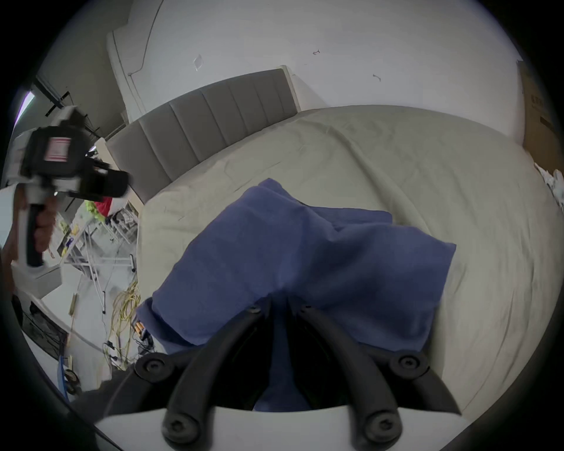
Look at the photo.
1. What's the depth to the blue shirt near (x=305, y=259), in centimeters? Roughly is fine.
About 11 centimeters
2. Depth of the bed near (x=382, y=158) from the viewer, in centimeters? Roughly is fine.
About 23 centimeters
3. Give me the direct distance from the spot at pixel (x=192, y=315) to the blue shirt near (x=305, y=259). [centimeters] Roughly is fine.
About 9 centimeters
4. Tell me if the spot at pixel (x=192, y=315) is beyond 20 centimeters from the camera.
No
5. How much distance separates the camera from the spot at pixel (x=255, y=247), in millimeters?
About 121 millimeters
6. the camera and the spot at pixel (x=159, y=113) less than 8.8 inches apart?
No
